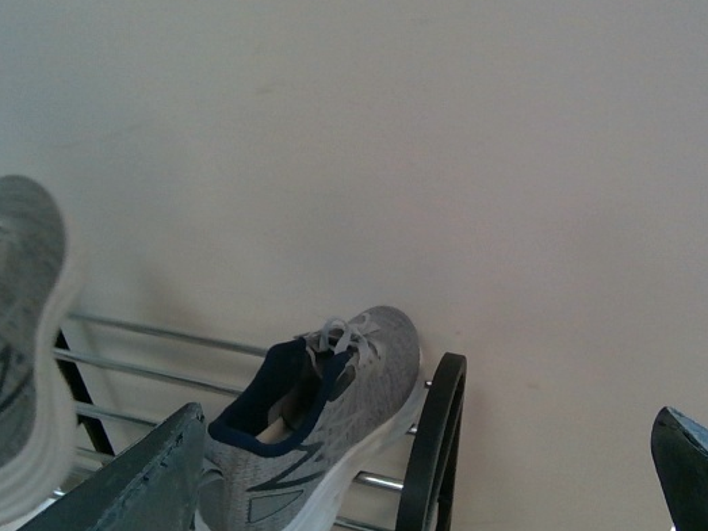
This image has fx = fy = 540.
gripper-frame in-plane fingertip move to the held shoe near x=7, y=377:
23.6 cm left, 13.2 cm down.
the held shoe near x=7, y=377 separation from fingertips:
32.5 cm.
